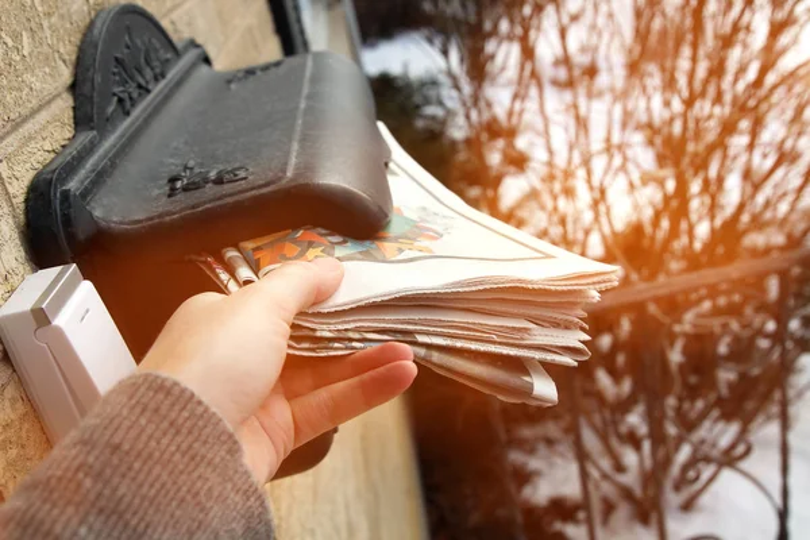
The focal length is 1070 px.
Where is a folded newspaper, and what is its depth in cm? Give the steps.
Position in the image: (439, 290)
Edges: (196, 258), (581, 319)
Size in pixels = sqrt((581 - 196)^2 + (319 - 258)^2) = 390 px
Physical size: about 26.0 cm
Depth = focal length * physical size / size in pixels = 1070 * 26.0 / 390 = 71.3 cm
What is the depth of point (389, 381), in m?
0.677
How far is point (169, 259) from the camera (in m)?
0.743
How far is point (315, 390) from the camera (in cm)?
71.6
